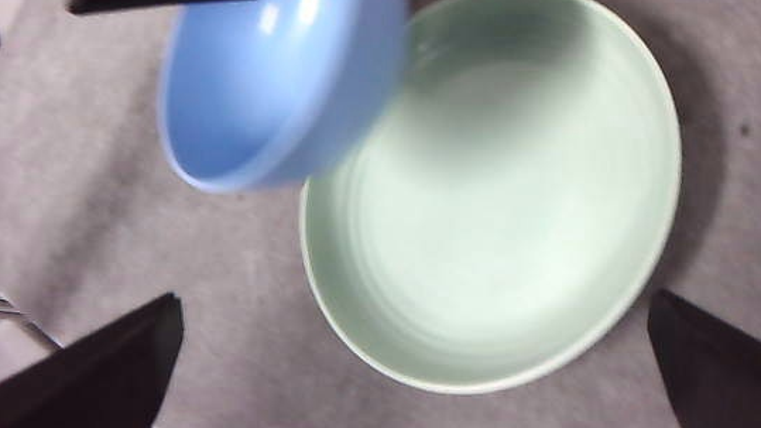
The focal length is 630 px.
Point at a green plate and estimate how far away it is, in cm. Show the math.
Location: (490, 232)
Edge pixels: (386, 373), (616, 16)
Size in pixels = sqrt((616 - 386)^2 + (373 - 16)^2) = 425 px
Physical size: about 19.2 cm
Depth = focal length * physical size / size in pixels = 630 * 19.2 / 425 = 28.5 cm
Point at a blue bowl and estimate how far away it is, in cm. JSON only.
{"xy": [280, 76], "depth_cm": 35.9}
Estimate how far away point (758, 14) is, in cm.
27.5
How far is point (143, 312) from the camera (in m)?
0.111
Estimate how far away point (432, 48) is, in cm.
35.2
